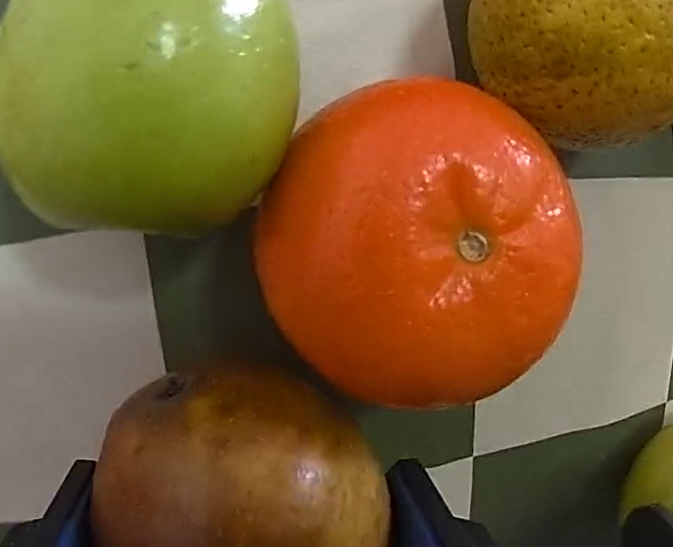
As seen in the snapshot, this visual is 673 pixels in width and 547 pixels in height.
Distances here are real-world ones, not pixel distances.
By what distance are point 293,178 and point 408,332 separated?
0.033m

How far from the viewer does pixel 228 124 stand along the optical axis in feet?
0.277

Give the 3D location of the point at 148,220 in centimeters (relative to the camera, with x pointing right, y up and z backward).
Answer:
(-3.2, 0.9, -9.1)

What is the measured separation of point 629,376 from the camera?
17.2cm

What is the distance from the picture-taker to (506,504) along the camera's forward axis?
16.9 cm

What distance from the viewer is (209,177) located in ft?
0.289

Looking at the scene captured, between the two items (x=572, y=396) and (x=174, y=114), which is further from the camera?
(x=572, y=396)

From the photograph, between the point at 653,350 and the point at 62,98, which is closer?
the point at 62,98

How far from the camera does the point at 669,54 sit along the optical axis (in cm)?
9.2

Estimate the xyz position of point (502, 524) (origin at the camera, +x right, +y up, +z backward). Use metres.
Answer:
(0.060, -0.083, -0.171)

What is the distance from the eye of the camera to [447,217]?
9.1 centimetres

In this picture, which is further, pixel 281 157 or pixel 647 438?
pixel 647 438

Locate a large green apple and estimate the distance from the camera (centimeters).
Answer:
[142,69], 7.5 centimeters

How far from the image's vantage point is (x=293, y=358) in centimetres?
14.5

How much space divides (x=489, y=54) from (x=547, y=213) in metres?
0.037

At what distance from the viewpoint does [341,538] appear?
8.7cm

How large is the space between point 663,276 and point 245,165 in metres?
0.152

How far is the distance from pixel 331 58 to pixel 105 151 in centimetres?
7.6

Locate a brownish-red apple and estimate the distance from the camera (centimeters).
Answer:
(238,518), 8.1 centimeters
